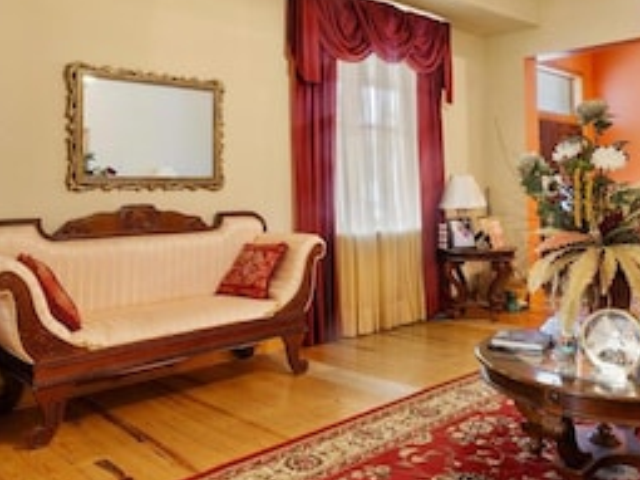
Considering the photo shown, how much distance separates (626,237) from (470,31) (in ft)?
13.7

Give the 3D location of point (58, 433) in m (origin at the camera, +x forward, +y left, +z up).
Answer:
(3.16, 1.20, -0.87)

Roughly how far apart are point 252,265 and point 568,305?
215 cm

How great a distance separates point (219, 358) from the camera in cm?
435

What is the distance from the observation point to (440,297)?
5644mm

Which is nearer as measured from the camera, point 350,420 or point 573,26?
point 350,420

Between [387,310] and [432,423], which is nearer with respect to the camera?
[432,423]

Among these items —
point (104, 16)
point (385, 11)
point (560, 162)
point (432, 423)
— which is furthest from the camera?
point (385, 11)

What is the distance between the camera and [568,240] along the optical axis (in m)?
2.39

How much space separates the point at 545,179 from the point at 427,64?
10.5 ft

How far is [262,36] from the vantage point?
14.4 ft

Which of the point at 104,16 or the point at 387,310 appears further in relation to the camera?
the point at 387,310

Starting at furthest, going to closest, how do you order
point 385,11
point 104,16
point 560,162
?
point 385,11
point 104,16
point 560,162

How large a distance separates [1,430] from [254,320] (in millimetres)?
1311

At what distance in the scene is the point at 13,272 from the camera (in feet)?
9.33

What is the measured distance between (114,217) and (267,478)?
185 cm

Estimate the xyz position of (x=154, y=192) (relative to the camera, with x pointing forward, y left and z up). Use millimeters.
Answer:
(4009, 1025, 332)

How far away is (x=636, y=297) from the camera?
2246 mm

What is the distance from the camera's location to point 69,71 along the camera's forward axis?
3535 mm

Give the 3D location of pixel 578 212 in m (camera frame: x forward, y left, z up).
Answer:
(2.32, -0.98, 0.12)

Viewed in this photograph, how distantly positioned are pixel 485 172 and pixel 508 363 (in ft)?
13.2

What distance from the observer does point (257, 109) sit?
4.42 meters

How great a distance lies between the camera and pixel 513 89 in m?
5.95
